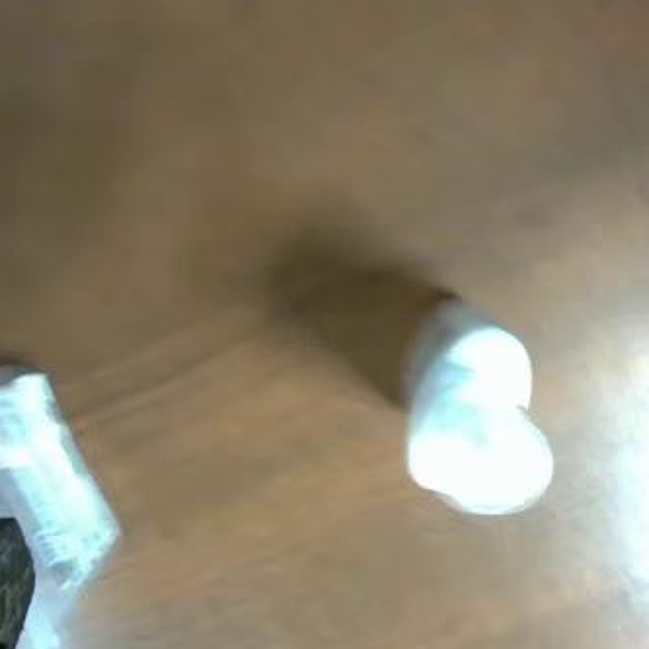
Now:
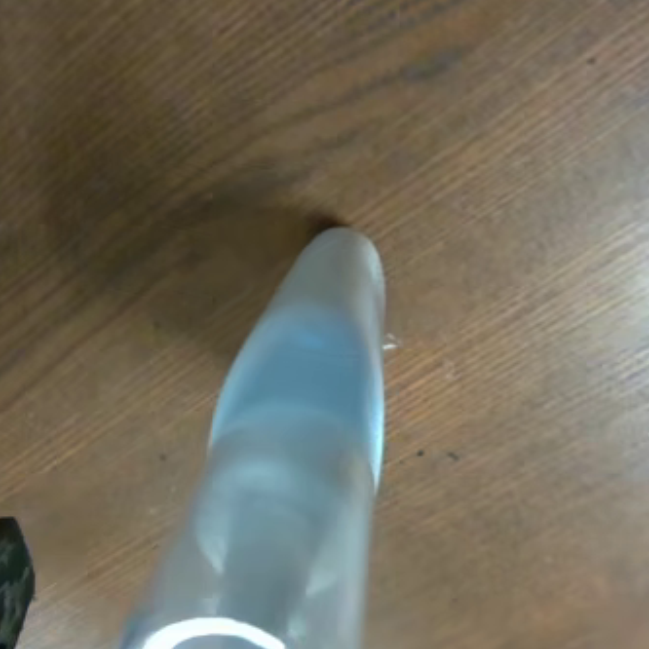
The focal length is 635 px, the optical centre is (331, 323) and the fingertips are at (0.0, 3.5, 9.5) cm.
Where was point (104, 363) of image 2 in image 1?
[276, 367]
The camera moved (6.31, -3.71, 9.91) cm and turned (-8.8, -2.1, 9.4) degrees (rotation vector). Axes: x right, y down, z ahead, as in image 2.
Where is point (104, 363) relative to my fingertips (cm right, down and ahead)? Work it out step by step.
Match in image 1: (276, 367)
Lens distortion: small
With the camera's turn undone = (276, 367) rotated by (8.8, 2.1, -9.4) degrees = (299, 276)
Shift in x = 299 - 104 = 195 px
Pixels from centre = 299 - 331 = -32 px
Depth = (focal length * move right - pixels from centre * move ahead) / shift = (635 * 6.31 - (-32) * 9.91) / 195 = (4006.85 - (-317.12)) / 195 = 4323.97 / 195 = 22.2 cm
Right of the camera = (x - centre x) * depth / focal length = (104 - 331) * 22.2 / 635 = -7.9 cm
Down from the camera = (y - centre y) * depth / focal length = (363 - 323) * 22.2 / 635 = 1.4 cm
Offset = (right, down, depth) - fingertips = (-7.9, 1.4, 22.2) - (0.0, 3.5, 9.5) = (-7.9, -2.1, 12.7) cm
Between the fingers? no
